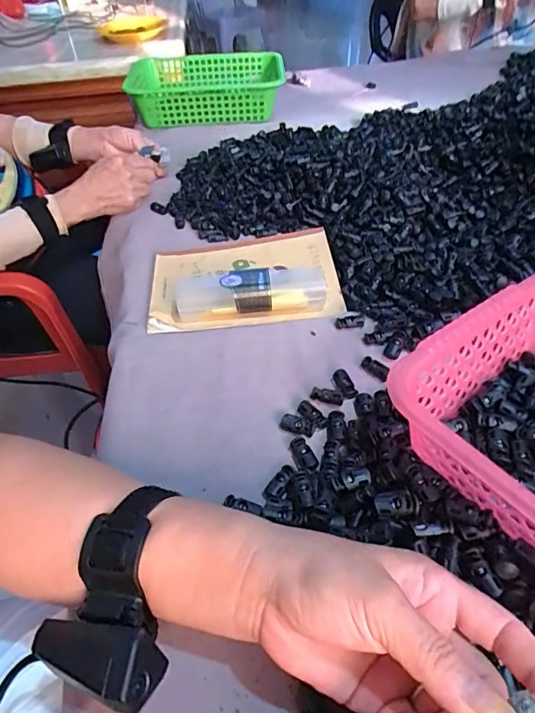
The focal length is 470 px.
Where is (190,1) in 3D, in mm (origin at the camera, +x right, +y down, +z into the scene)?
(-385, -1776, 2265)

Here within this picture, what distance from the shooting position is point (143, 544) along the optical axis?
258mm

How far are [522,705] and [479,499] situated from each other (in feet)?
0.44

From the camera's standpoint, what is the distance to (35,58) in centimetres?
168.5

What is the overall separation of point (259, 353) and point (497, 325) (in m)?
0.21

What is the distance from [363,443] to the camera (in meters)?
0.36

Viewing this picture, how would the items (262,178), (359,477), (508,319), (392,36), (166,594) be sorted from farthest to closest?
(392,36)
(262,178)
(508,319)
(359,477)
(166,594)

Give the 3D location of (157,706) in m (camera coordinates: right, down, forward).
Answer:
(-0.062, 0.196, 0.266)

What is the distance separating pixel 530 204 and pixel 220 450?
1.544 ft

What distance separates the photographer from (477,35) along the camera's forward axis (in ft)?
3.75

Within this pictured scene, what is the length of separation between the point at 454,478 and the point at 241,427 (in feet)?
0.54

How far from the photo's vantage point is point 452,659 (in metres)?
0.20

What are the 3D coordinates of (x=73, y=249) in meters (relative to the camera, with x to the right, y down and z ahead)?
(-0.289, -0.159, 0.681)

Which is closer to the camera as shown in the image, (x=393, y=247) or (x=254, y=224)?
(x=393, y=247)

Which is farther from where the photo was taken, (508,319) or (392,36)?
(392,36)

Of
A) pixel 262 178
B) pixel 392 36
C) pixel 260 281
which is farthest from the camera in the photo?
pixel 392 36

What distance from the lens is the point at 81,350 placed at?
705mm

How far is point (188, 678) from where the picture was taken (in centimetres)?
27.4

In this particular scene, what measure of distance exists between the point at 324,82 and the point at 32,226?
2.478ft

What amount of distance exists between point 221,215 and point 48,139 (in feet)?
1.22

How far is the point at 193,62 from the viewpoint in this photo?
956mm

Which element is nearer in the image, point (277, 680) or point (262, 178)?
point (277, 680)

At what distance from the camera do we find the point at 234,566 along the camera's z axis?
24.2 cm
